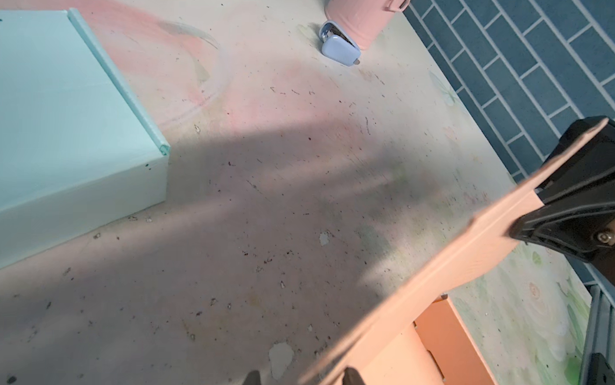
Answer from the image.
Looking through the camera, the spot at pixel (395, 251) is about 30.9 cm away.
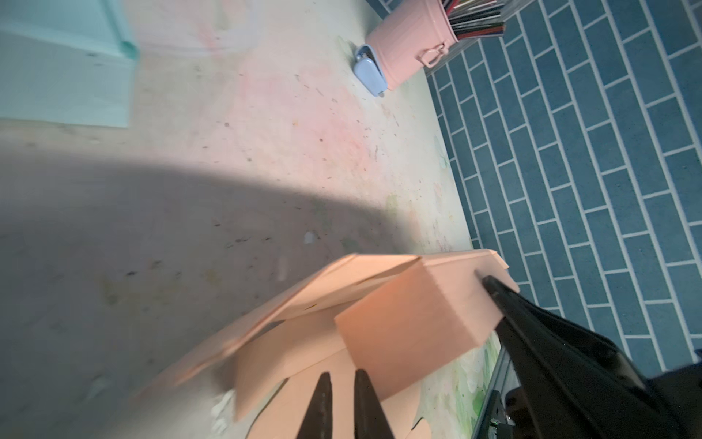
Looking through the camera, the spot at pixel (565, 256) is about 56.6 cm away.
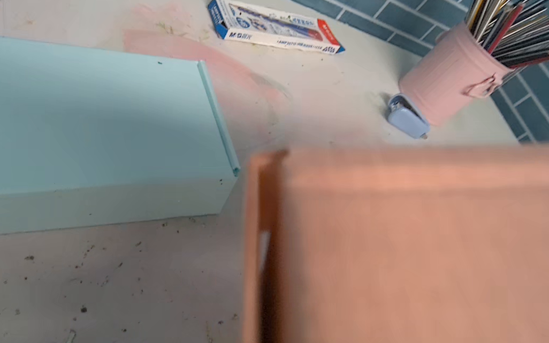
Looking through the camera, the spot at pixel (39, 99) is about 20.4 cm away.
